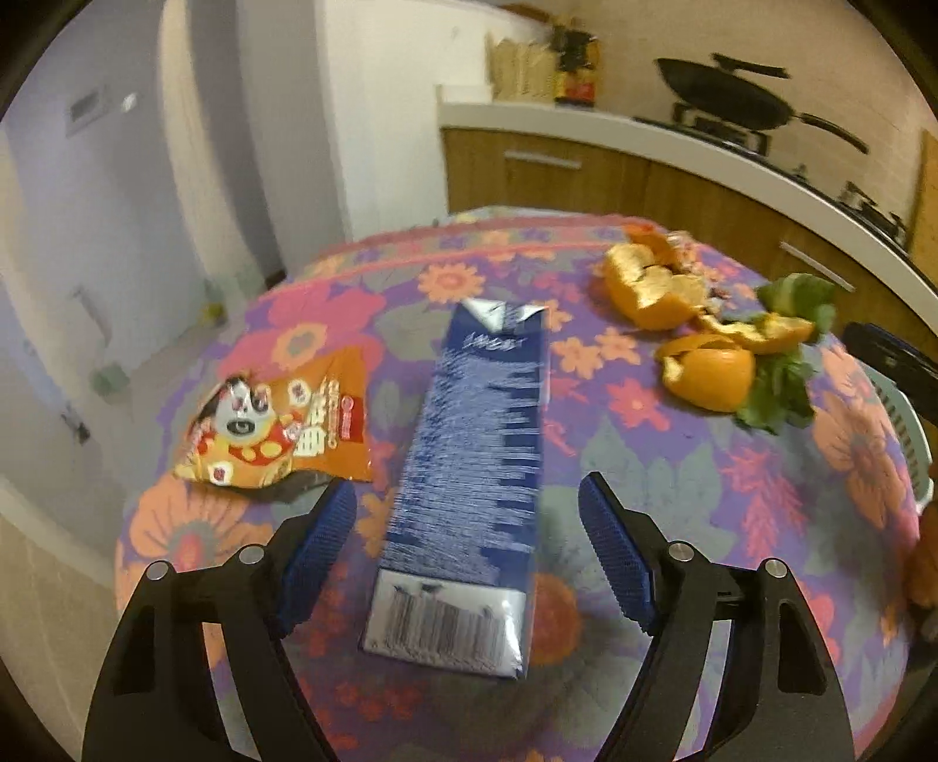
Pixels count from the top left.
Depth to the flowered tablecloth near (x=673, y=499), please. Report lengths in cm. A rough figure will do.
14
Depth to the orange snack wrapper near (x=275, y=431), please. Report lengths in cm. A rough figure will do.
16
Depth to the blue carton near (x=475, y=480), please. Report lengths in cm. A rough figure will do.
9
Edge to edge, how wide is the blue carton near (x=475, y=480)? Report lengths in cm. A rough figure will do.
4
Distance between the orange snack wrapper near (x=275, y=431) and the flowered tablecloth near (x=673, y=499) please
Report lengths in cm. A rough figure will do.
19
